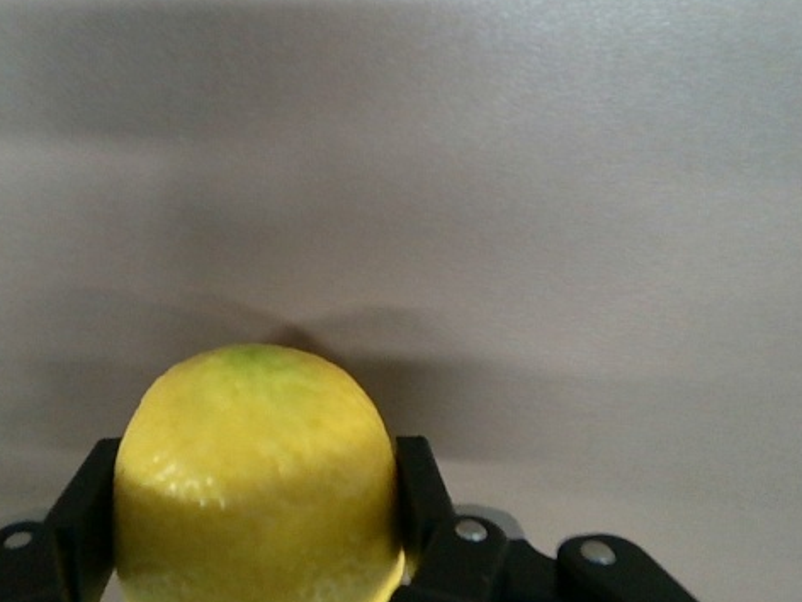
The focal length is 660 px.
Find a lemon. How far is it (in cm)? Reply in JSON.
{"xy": [255, 475], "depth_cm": 12.4}
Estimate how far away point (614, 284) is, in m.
0.161
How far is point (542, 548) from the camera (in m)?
0.188
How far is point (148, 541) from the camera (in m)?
0.124
